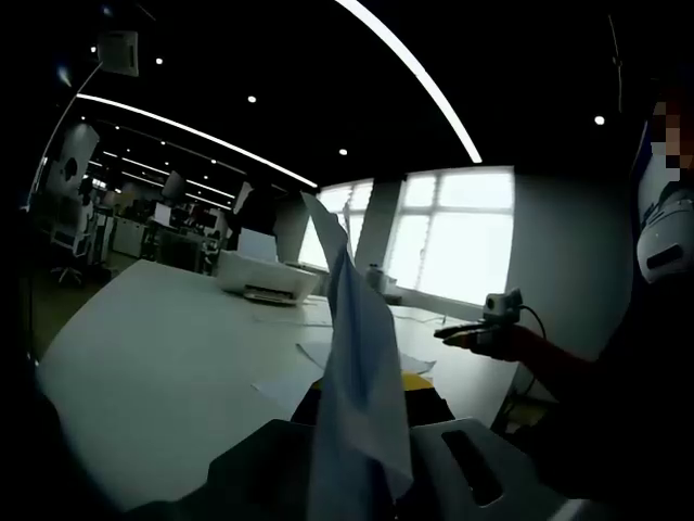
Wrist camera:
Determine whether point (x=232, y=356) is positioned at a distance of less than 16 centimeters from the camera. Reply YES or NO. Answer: NO.
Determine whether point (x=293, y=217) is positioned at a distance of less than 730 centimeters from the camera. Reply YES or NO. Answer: YES.
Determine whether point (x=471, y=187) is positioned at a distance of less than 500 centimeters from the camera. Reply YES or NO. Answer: YES.
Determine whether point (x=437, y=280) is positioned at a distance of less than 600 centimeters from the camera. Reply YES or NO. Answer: YES.
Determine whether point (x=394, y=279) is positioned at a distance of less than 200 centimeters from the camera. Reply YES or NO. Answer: NO.
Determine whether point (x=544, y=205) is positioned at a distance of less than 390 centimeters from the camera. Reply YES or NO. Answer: YES.
